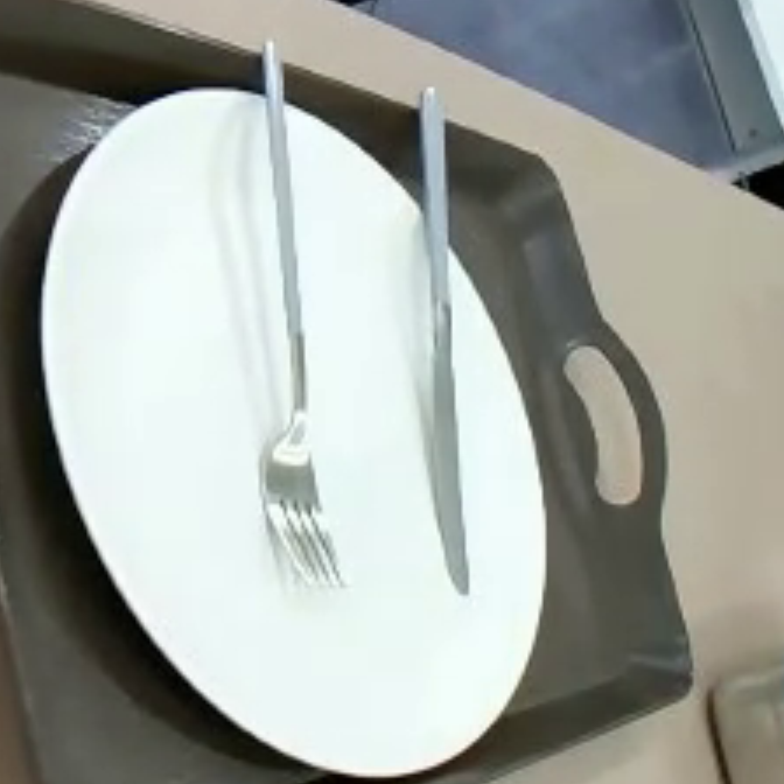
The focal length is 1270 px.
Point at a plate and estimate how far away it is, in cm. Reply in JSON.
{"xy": [204, 491], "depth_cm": 40.2}
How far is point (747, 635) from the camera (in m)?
0.755
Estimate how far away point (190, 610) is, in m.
0.377
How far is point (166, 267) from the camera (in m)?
0.413
